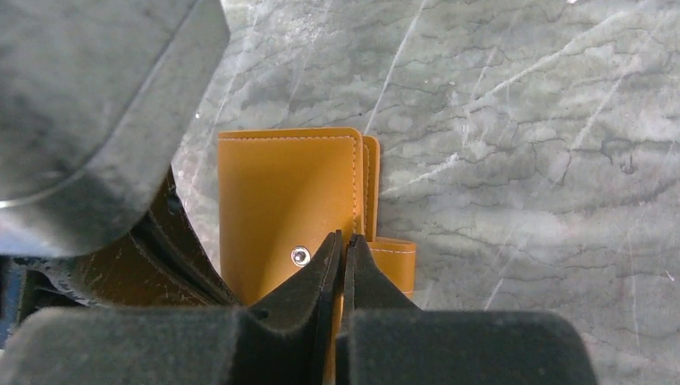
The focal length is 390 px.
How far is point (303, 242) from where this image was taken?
163mm

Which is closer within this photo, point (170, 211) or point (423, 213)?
point (170, 211)

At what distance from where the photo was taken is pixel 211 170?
0.20m

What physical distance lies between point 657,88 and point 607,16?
0.03 meters

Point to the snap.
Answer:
(301, 256)

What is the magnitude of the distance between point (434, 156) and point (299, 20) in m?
0.09

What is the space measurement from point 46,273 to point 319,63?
0.427 feet

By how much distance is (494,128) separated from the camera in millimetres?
141

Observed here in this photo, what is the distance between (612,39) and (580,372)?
5.34 inches

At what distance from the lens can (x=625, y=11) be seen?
121mm

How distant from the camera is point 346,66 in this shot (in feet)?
0.55

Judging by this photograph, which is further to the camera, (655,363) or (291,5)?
(291,5)

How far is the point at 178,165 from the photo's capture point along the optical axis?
21.2cm

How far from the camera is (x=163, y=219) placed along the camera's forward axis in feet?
0.40

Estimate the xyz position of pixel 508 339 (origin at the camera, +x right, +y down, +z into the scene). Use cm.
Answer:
(1.4, 1.2, 3.1)

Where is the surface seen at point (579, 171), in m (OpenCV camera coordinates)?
(0.083, -0.007, 0.130)

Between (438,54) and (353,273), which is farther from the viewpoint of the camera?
(438,54)

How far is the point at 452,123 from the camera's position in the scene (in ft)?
0.49
